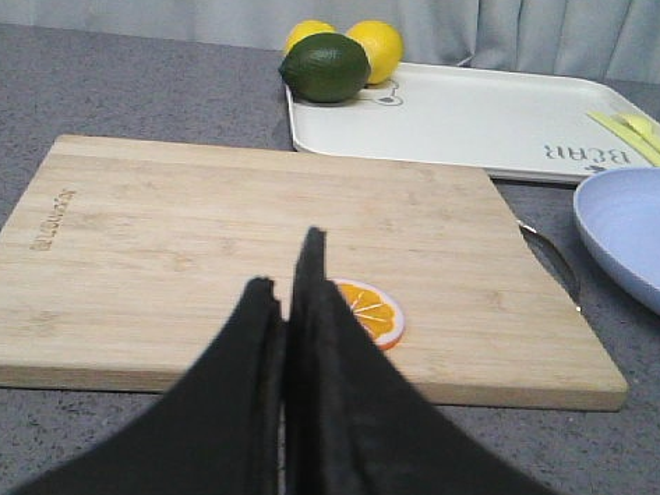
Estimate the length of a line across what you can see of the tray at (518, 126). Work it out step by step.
Physical size ≈ 32.6 cm
Edges: (287, 105), (611, 134)
Size in pixels = √((611 - 287)² + (134 - 105)²) = 325 px
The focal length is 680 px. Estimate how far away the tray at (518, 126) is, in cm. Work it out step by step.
Distance = focal length · physical size / size in pixels = 680 · 32.6 / 325 = 68.2 cm
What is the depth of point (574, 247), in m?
0.482
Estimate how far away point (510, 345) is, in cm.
35.6
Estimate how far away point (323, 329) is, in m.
0.097
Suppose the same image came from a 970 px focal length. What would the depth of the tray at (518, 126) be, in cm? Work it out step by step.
Distance = focal length · physical size / size in pixels = 970 · 32.6 / 325 = 97.3 cm
